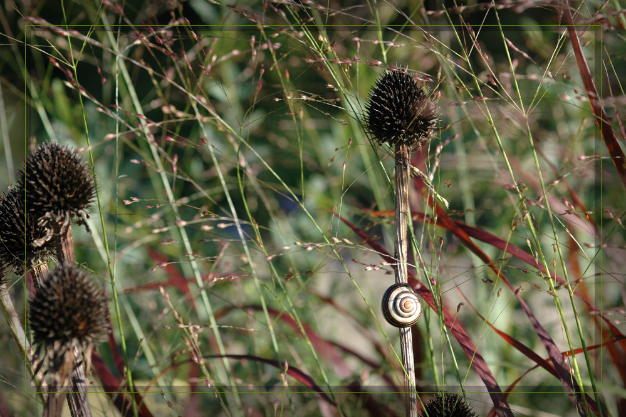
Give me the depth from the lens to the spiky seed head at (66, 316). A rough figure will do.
It's 9 in away.
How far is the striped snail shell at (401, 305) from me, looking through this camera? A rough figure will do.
10 in.
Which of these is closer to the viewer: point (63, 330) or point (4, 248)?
Point (63, 330).
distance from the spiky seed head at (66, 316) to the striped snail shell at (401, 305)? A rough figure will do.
About 5 in, straight-line.
